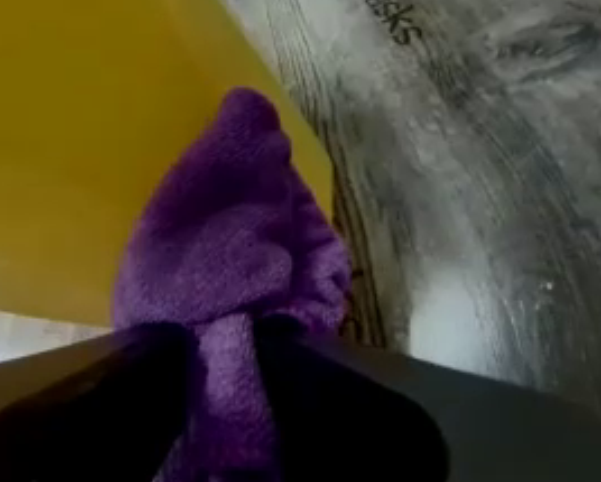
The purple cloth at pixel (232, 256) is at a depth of 10.0 cm.
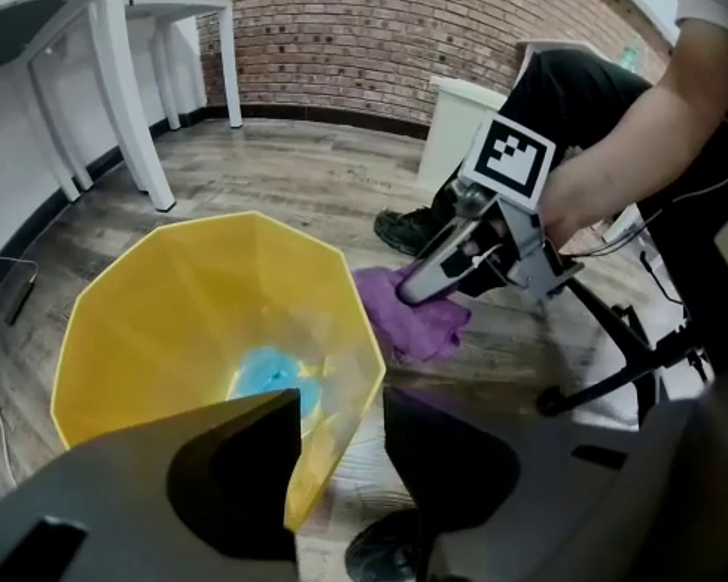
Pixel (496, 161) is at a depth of 14.8 cm.
